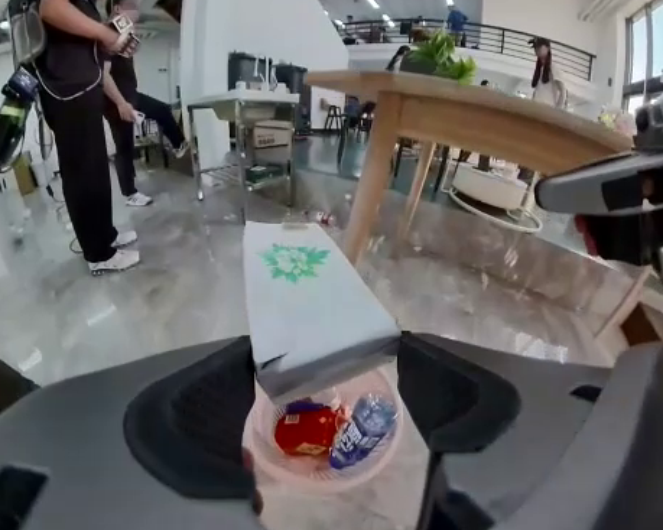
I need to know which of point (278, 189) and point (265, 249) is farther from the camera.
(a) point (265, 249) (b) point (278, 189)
(b)
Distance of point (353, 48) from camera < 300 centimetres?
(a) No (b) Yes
(a)
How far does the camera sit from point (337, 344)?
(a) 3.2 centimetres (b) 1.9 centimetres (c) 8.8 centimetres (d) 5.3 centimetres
(c)
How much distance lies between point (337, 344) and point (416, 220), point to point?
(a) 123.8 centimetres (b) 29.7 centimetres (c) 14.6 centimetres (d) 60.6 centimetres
(a)
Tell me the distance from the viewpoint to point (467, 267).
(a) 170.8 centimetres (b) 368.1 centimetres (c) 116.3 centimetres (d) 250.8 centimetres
(c)
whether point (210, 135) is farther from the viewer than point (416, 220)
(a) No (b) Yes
(b)
